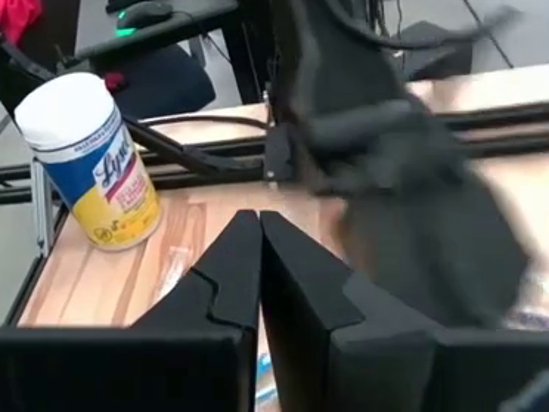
Give an estimate of the overall length of the white-lidded yellow-blue canister @ 70,123. Report lengths in millimeters. -> 229
Please work out how wide the white-lidded yellow-blue canister @ 70,123 is. Report lengths in millimeters. -> 102
How far from the camera would you say the white-lidded yellow-blue canister @ 70,123 is, in millimeters? -> 514
